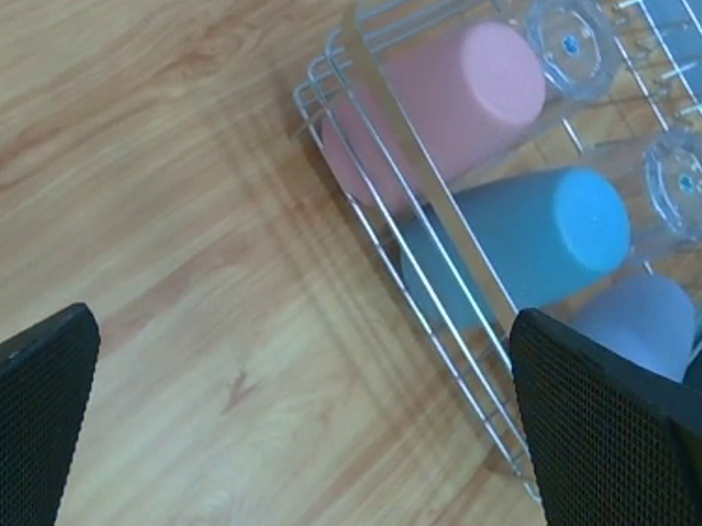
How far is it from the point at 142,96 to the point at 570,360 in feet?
1.048

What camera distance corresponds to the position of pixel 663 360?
1.340 ft

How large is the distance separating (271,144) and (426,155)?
124 millimetres

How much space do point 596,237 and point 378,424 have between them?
0.160 m

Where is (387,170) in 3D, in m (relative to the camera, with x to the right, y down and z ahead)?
(0.018, -0.048, 0.378)

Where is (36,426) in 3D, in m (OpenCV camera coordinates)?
(-0.051, 0.027, 0.116)

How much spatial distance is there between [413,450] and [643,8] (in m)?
0.458

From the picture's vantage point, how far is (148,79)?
15.22 inches

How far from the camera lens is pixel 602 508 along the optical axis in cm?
10.8

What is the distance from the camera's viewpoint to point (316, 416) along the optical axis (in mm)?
399

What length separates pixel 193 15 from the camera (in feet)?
1.342

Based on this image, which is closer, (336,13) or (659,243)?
(659,243)

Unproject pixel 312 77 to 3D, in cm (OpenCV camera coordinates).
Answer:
(-2.1, -10.0, 38.7)

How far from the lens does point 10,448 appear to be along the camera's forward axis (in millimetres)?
106

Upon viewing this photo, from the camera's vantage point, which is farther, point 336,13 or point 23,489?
point 336,13

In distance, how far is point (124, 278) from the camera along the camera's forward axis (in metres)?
0.358

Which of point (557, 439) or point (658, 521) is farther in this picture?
point (557, 439)

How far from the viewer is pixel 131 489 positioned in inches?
13.39

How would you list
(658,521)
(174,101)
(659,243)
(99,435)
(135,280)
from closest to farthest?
1. (658,521)
2. (99,435)
3. (135,280)
4. (174,101)
5. (659,243)

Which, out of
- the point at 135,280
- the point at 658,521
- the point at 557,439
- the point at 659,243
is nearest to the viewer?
the point at 658,521

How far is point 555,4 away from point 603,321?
177 mm

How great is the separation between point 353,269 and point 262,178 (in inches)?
3.00

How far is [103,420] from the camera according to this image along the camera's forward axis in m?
0.340
